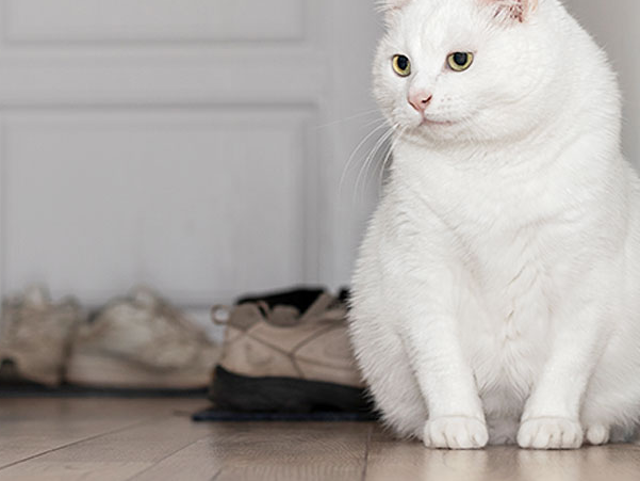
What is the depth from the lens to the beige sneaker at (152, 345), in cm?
215.0
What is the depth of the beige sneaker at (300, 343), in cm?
168.5
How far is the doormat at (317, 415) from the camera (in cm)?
166.7
